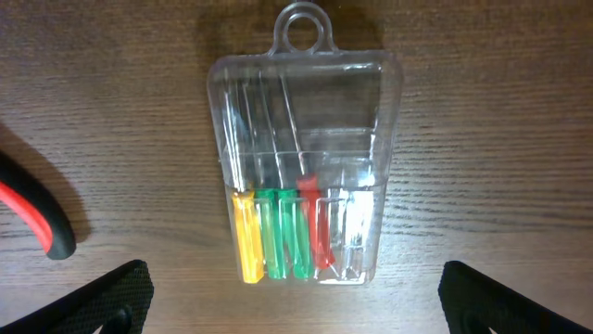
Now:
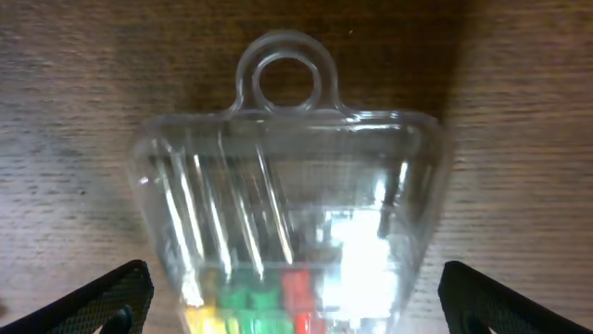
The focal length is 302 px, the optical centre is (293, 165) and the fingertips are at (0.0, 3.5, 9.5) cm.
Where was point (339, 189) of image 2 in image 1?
[335, 117]
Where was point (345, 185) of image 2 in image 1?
[340, 110]
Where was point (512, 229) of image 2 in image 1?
[463, 149]
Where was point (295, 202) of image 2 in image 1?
[305, 128]
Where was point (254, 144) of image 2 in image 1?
[281, 80]
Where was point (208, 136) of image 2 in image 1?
[252, 74]
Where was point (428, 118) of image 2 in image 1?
[393, 56]
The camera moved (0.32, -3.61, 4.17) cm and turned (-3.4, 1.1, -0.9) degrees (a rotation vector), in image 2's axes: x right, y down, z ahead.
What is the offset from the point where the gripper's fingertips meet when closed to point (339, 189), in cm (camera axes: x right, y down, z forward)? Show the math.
In image 1: (335, 117)
Lens distortion: small
Without the rotation = (335, 117) rotated by (3.4, -1.1, 0.9) degrees = (330, 99)
Parallax in y = 99 - 189 = -90 px
Pixels from centre = 99 - 165 = -66 px
Depth = (focal length * move down - pixels from centre * move ahead) / parallax = (302 * (-3.61) - (-66) * 4.17) / (-90) = (-1090.22 - (-275.22)) / (-90) = -815 / (-90) = 9.1 cm
Right of the camera = (x - centre x) * depth / focal length = (339 - 293) * 9.1 / 302 = 1.4 cm
Down from the camera = (y - centre y) * depth / focal length = (189 - 165) * 9.1 / 302 = 0.7 cm
From the fingertips = (right, down, depth) - fingertips = (1.4, 0.7, 9.1) - (0.0, 3.5, 9.5) = (1.4, -2.8, -0.4) cm
Between the fingers? no
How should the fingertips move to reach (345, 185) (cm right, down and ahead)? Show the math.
In image 1: (340, 110)
Lens distortion: small
Without the rotation = (340, 110) rotated by (3.4, -1.1, 0.9) degrees = (336, 92)
Parallax in y = 92 - 185 = -93 px
Pixels from centre = 92 - 165 = -73 px
Depth = (focal length * move down - pixels from centre * move ahead) / parallax = (302 * (-3.61) - (-73) * 4.17) / (-93) = (-1090.22 - (-304.41)) / (-93) = -785.81 / (-93) = 8.4 cm
Right of the camera = (x - centre x) * depth / focal length = (345 - 293) * 8.4 / 302 = 1.4 cm
Down from the camera = (y - centre y) * depth / focal length = (185 - 165) * 8.4 / 302 = 0.6 cm
From the fingertips = (right, down, depth) - fingertips = (1.4, 0.6, 8.4) - (0.0, 3.5, 9.5) = (1.4, -2.9, -1.1) cm
Between the fingers? no
